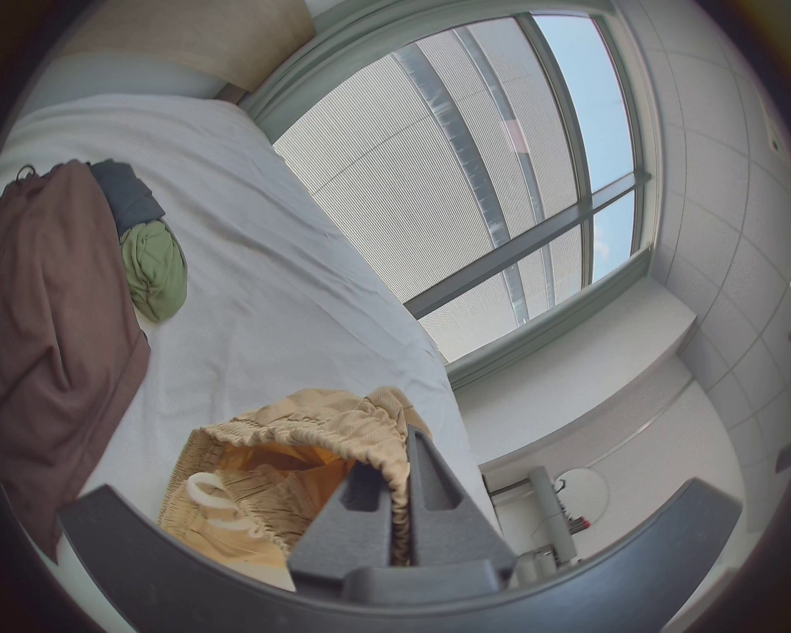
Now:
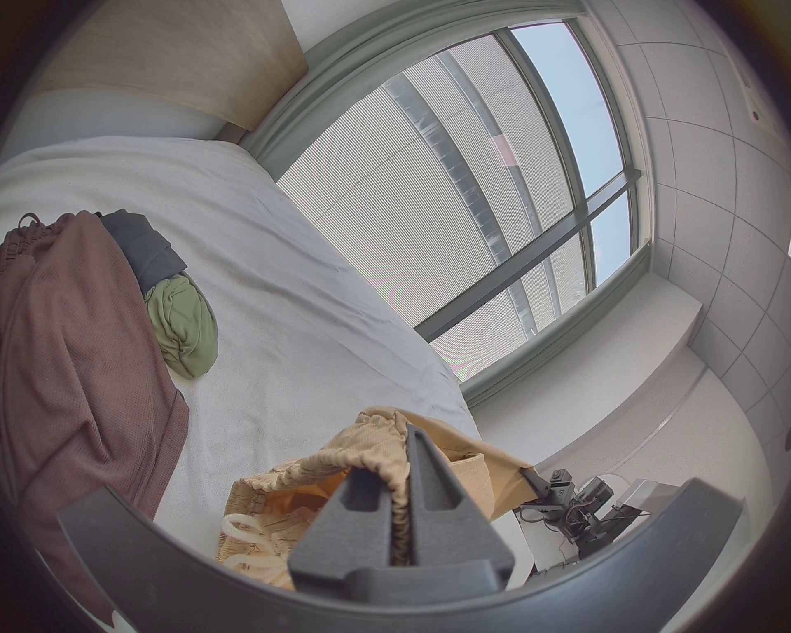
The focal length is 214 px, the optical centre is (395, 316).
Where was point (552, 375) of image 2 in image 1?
[538, 366]
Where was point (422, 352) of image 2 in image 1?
[409, 327]
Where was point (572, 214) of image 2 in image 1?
[576, 206]
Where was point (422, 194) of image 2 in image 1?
[423, 168]
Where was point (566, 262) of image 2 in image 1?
[565, 255]
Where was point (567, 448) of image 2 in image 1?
[545, 440]
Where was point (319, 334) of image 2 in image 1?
[297, 293]
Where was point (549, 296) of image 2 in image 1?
[545, 288]
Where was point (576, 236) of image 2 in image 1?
[577, 228]
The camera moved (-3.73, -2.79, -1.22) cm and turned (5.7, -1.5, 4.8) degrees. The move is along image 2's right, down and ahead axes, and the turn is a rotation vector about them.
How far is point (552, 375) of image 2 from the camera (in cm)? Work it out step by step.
Match in image 1: (538, 366)
Lens distortion: too large to triangulate
Estimated depth ≈ 177.1 cm
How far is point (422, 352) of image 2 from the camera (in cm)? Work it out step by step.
Match in image 1: (409, 327)
Lens distortion: small
With the camera's turn undone = (409, 327) rotated by (-5.7, 1.5, -4.8) degrees = (417, 347)
Parallax in x = 417 - 422 = -5 px, too small to triangulate
Estimated depth ≈ 122.6 cm
